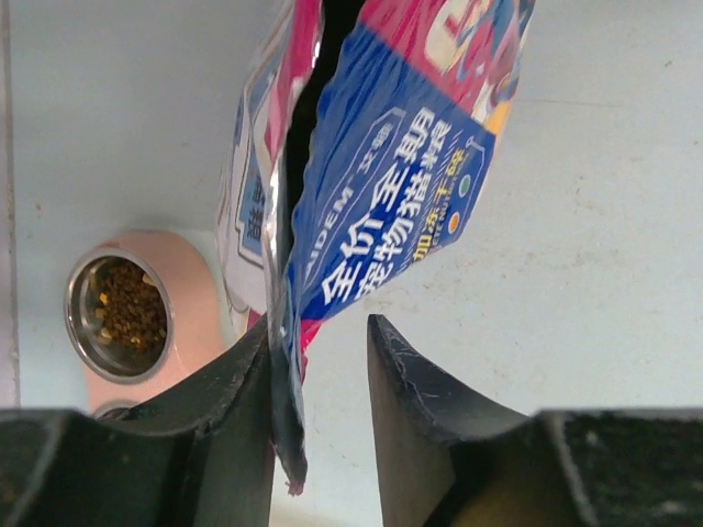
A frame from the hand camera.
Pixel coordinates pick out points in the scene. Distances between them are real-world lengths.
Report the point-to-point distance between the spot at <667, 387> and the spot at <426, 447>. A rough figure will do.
Estimated: 15 inches.
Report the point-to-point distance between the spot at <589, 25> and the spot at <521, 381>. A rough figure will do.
Estimated: 11 inches.
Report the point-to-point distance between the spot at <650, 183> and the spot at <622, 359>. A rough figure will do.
Estimated: 5 inches.
